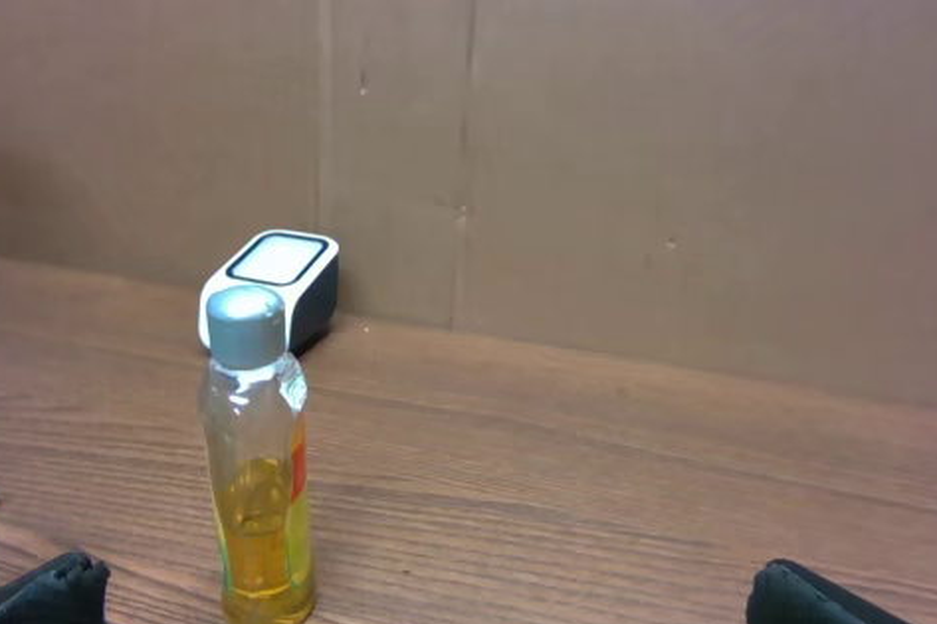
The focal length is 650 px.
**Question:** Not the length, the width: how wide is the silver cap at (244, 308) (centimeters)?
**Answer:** Around 3.0 cm, I'd say.

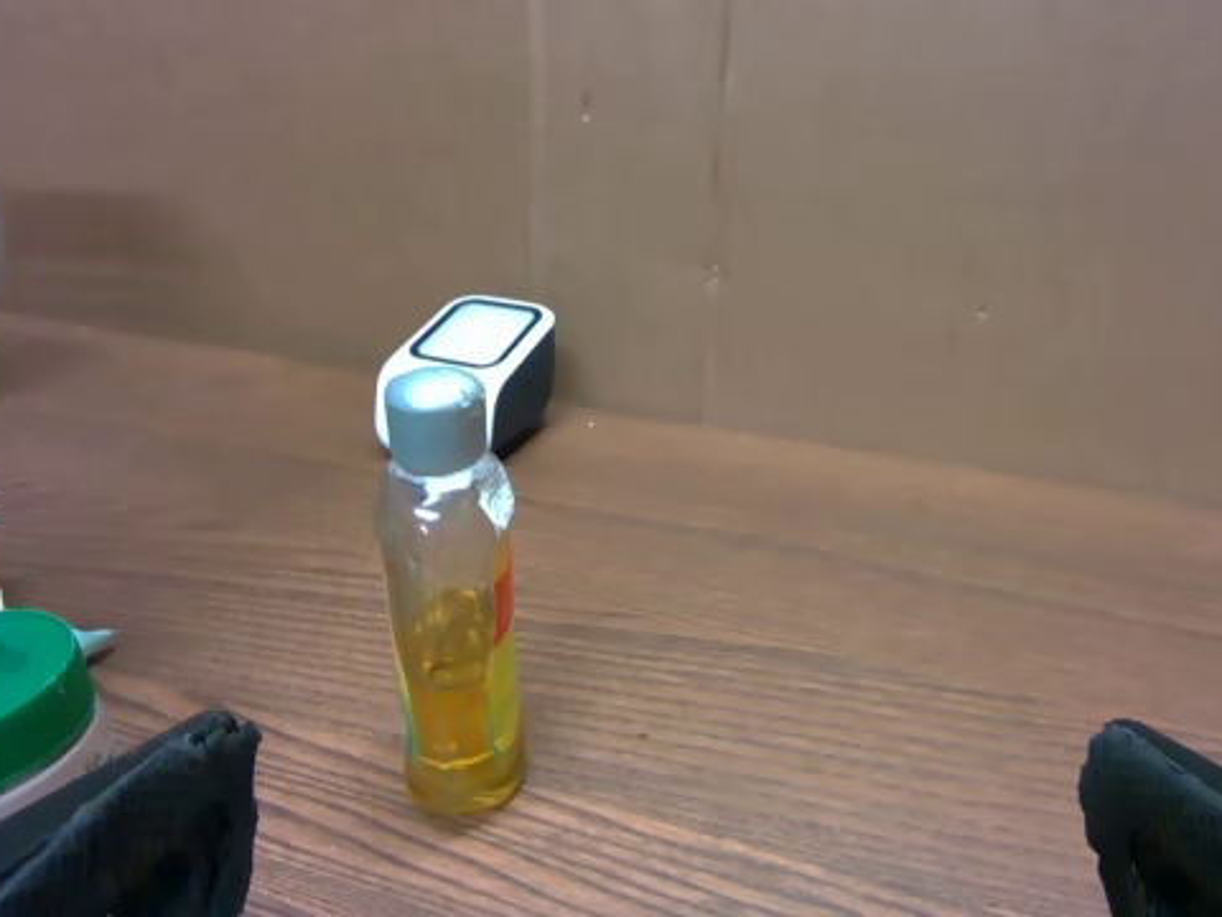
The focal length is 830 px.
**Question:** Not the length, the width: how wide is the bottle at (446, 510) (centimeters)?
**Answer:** Around 3.9 cm, I'd say.

